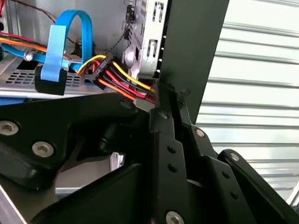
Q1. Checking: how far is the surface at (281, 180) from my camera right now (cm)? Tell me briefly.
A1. In this image, the depth of the surface at (281, 180) is roughly 52.8 cm.

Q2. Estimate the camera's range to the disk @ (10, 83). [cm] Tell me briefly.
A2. In this image, the depth of the disk @ (10, 83) is roughly 19.2 cm.

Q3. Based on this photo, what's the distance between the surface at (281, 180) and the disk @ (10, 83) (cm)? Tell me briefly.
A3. distance from the surface at (281, 180) to the disk @ (10, 83) is roughly 54.4 cm

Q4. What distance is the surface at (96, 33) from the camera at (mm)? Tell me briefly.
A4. From the lens, the surface at (96, 33) is about 312 mm away.

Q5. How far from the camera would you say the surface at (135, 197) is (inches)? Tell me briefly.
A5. The surface at (135, 197) sits 2.9 in from the camera.

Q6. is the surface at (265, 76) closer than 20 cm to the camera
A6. No.

